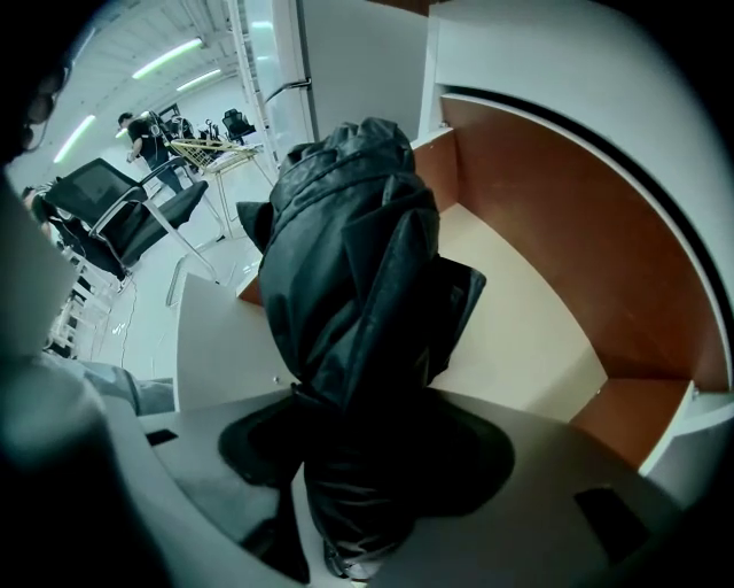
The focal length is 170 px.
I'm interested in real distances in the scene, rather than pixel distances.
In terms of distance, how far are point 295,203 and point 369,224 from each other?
0.04 meters

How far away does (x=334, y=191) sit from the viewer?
0.220 feet

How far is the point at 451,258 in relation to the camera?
17.4cm

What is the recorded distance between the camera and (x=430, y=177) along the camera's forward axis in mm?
145

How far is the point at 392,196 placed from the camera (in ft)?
0.21

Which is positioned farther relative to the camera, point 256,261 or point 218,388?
point 256,261

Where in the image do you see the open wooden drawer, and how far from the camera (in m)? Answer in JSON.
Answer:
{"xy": [517, 334], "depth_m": 0.129}

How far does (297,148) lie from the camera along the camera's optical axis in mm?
84

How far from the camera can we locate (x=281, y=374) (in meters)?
0.15

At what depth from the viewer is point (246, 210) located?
86 millimetres

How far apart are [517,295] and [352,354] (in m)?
0.17

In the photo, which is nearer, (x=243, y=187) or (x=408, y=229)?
(x=408, y=229)

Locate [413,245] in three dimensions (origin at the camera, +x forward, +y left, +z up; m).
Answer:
(0.063, -0.018, 0.020)

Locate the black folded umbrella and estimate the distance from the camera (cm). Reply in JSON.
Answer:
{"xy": [351, 287], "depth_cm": 6.9}

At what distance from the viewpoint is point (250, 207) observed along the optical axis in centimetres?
8.5

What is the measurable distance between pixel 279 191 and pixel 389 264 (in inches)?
2.96

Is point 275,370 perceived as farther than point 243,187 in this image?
No

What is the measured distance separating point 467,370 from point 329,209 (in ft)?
0.55

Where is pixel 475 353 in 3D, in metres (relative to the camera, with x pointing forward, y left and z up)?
(0.141, -0.102, -0.050)
